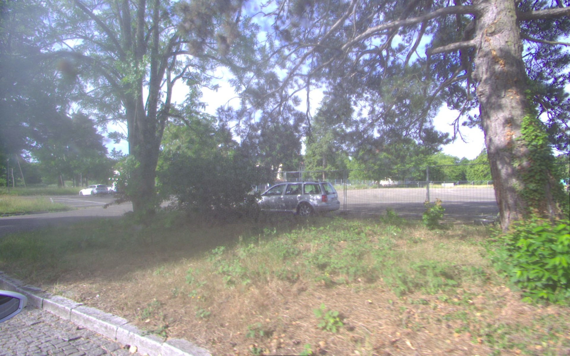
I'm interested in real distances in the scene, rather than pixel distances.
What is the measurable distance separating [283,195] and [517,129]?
8278 mm

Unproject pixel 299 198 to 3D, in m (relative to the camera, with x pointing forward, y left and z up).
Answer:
(11.57, -0.56, -0.59)

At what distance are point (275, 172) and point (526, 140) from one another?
6286 millimetres

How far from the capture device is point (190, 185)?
826 centimetres

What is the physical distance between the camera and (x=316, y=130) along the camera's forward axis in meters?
8.99

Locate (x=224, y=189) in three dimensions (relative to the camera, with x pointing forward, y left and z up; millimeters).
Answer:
(8790, 1828, -176)

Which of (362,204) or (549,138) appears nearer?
(549,138)

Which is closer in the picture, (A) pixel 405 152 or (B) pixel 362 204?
(A) pixel 405 152

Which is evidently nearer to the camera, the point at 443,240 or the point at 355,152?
the point at 443,240

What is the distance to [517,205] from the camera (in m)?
4.59

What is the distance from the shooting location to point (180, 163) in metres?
8.21

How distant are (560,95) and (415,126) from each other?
4.21 metres

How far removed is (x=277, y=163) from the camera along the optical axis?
29.6 feet

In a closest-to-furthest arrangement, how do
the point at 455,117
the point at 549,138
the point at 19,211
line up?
the point at 549,138, the point at 455,117, the point at 19,211

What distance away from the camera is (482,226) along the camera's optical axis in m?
7.67

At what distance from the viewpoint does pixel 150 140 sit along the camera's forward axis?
347 inches

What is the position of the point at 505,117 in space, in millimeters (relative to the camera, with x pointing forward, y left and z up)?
(4804, -3629, 1037)

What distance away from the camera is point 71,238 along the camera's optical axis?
6.46m

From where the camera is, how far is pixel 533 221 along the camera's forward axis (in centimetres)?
387

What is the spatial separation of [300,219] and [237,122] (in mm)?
3942

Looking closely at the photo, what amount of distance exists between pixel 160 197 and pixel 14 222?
401 inches

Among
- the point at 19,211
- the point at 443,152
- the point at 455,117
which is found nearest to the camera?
the point at 455,117

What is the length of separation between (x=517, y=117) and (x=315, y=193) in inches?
288
